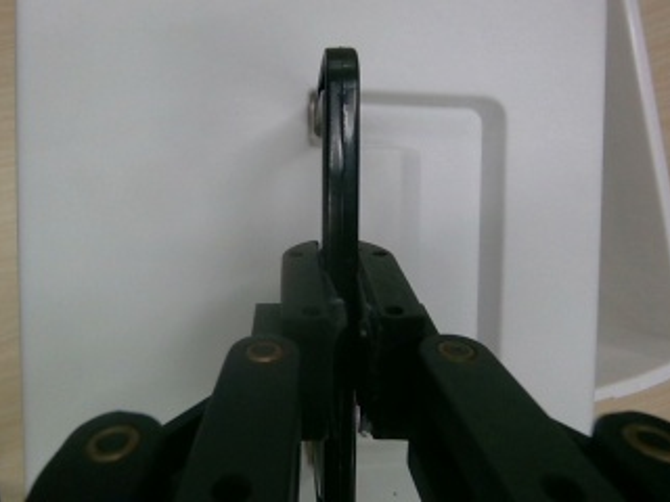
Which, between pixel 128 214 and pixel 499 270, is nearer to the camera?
pixel 128 214

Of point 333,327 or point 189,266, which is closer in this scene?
point 333,327

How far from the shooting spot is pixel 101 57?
0.440 ft

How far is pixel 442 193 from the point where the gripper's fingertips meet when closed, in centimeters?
7.3

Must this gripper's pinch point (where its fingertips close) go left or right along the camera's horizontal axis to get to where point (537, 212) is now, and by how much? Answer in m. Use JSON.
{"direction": "right", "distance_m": 0.074}

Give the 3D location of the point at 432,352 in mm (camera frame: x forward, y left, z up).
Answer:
(76, -16, -17)

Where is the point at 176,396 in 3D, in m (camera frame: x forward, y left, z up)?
(0.152, 0.055, -0.050)

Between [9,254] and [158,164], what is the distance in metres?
0.205

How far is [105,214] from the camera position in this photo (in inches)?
5.53

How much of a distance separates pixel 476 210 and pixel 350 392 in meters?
0.102

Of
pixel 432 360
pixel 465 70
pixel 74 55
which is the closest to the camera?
pixel 432 360

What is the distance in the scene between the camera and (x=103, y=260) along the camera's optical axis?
142 mm

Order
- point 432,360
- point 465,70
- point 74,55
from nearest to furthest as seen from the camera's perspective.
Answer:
point 432,360 → point 74,55 → point 465,70

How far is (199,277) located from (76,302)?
0.041m

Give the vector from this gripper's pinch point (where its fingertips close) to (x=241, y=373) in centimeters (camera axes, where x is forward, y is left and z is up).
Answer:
(-4.7, 1.2, -1.1)

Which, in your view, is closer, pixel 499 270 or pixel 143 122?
pixel 143 122

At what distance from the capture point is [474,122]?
0.547ft

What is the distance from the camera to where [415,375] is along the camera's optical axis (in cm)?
7.8

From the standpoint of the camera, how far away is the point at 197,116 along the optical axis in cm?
14.3

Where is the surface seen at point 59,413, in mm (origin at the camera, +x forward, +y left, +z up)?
(144, 93, -55)

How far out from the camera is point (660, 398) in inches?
16.17

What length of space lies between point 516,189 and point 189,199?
0.116 meters

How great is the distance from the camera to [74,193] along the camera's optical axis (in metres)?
0.138

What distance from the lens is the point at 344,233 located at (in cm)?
9.4

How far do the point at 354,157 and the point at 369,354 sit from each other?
0.126ft

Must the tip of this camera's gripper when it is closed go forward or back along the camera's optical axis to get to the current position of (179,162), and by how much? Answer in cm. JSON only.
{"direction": "forward", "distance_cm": 3.0}

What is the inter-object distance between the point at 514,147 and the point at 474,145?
0.57 inches
